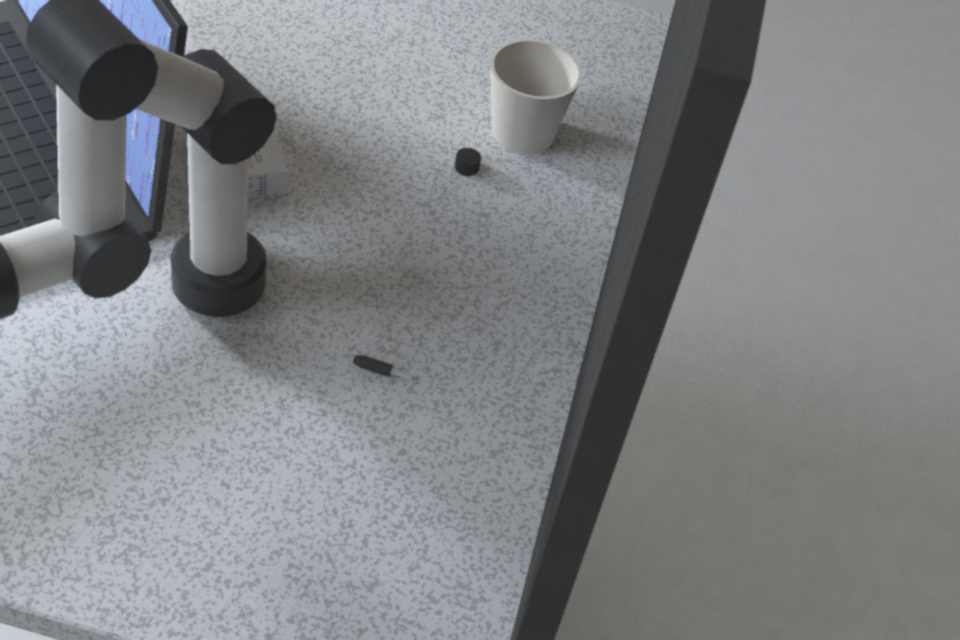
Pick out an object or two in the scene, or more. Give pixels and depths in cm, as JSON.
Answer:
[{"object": "cup", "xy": [533, 76], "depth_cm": 130.7}]

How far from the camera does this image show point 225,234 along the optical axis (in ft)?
3.53

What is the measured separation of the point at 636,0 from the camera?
3.06m

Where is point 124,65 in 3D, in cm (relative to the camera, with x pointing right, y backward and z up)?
(-21.7, -87.7, 15.5)

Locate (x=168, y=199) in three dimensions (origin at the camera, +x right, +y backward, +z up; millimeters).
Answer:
(-261, -1202, 101)

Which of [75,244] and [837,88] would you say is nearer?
[75,244]

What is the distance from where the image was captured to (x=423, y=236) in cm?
121.3

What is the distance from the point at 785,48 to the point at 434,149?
1.91m

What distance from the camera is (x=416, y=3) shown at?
1.42 m

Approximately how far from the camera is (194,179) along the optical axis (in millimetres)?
1040

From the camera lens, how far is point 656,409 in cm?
233.3

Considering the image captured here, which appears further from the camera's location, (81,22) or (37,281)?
(37,281)

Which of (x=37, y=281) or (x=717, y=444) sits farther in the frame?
(x=717, y=444)

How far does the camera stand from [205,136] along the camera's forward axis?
98.0 centimetres

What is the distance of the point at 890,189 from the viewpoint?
2.77 m

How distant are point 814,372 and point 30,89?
154.9 cm

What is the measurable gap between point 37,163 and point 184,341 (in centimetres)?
22.0

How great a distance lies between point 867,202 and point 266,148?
5.814ft
